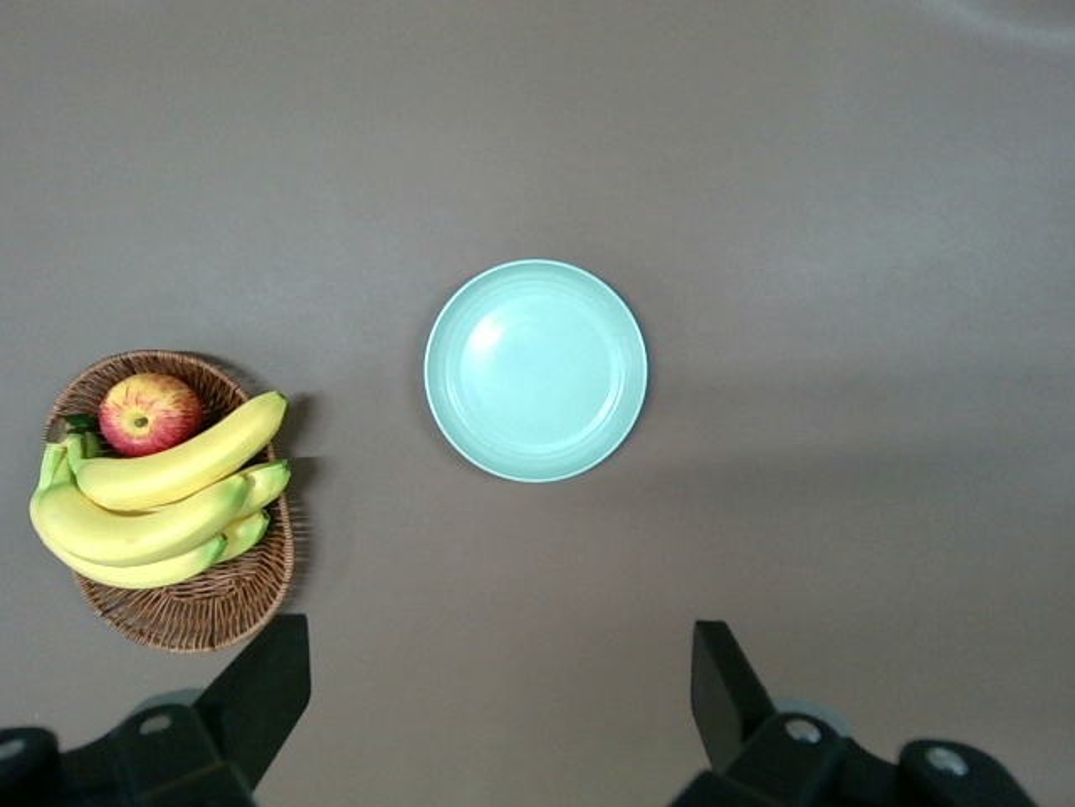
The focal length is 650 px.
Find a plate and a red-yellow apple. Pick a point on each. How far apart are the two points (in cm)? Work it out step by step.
Plate: at (534, 352), depth: about 60.0 cm
Red-yellow apple: at (152, 411), depth: about 53.6 cm
Offset across the image: about 32.2 cm
Depth offset = 60.0 - 53.6 = 6.4 cm
Total distance = sqrt(offset across the image^2 + depth offset^2) = sqrt(32.2^2 + 6.4^2) = 32.8 cm
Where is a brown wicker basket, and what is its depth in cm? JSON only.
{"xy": [199, 614], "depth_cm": 61.5}
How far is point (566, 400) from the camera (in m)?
0.60
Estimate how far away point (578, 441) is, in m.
0.60
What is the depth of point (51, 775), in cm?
9.7
